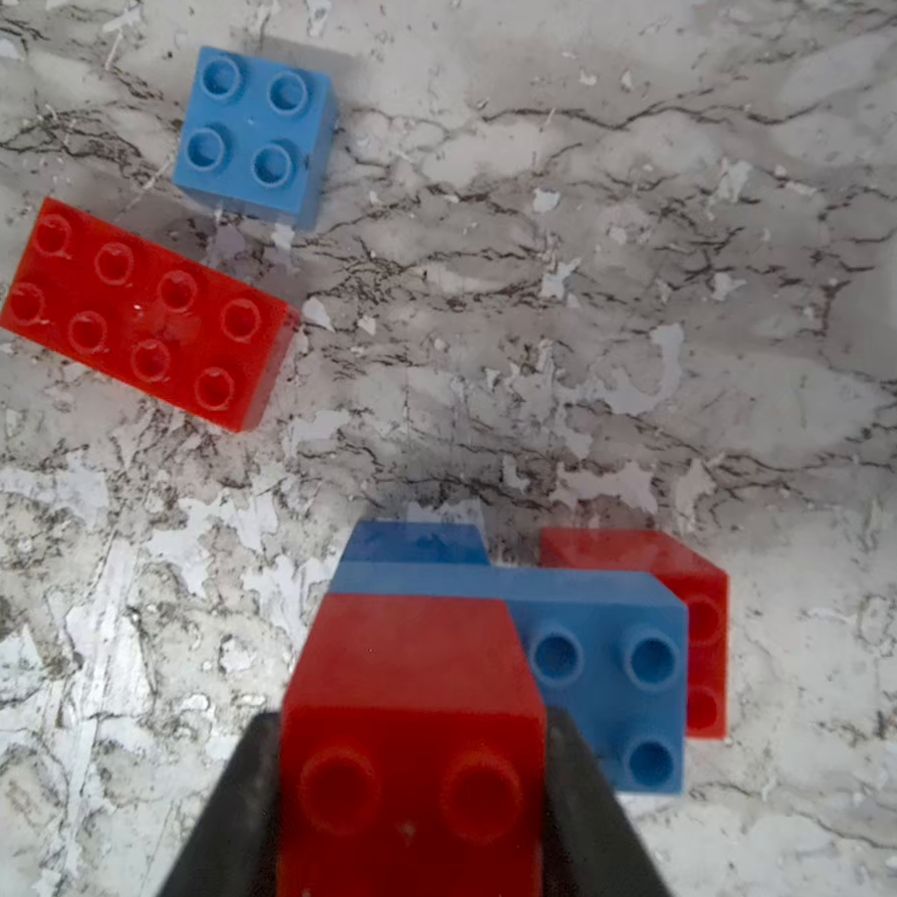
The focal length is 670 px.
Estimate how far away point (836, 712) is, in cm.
17.1
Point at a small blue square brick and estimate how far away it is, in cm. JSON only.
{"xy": [257, 135], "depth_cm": 15.9}
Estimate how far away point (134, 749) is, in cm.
17.8
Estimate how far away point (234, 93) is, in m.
0.155
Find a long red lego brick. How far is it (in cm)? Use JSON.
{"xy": [111, 301], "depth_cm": 16.1}
